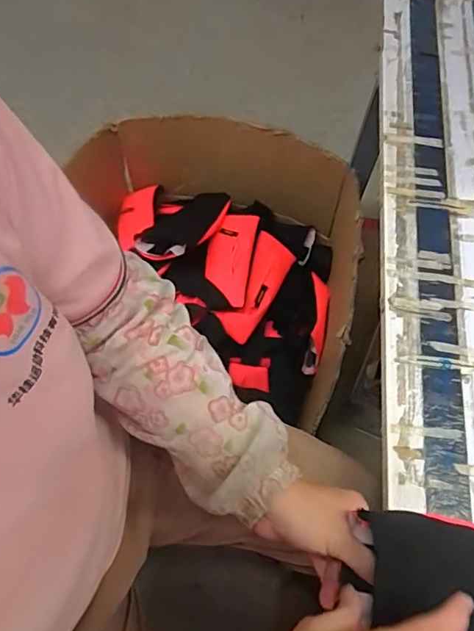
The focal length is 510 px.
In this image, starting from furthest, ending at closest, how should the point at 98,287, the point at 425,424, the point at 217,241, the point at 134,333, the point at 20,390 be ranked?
the point at 217,241 → the point at 425,424 → the point at 134,333 → the point at 98,287 → the point at 20,390

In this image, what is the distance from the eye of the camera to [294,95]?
193.5 centimetres

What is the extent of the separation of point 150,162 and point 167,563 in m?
0.876

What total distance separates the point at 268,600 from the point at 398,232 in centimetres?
83.8

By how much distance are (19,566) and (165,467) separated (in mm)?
232

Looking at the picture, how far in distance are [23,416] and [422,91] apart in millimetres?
640

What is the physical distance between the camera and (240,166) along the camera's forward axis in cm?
102.2

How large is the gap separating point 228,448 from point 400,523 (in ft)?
0.489

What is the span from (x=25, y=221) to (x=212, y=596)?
1015 millimetres

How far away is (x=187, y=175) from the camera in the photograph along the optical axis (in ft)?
3.548

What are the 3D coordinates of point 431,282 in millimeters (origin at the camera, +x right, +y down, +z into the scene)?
(209, -35, 542)

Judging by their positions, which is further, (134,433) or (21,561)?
(134,433)

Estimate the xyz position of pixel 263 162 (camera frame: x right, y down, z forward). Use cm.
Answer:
(5.2, -29.9, 99.2)

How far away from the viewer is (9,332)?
0.880 ft

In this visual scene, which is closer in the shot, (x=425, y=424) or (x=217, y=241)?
(x=425, y=424)

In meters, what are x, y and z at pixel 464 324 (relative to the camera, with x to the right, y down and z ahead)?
(0.236, 0.009, 0.522)

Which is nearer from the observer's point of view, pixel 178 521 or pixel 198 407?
pixel 198 407

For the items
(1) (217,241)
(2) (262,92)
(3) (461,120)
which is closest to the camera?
(3) (461,120)

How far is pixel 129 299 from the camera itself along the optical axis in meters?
0.393

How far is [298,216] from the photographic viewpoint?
3.588 feet

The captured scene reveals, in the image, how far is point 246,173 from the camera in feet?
3.378

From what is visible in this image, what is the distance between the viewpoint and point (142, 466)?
50.6 cm

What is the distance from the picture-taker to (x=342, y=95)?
5.997 ft
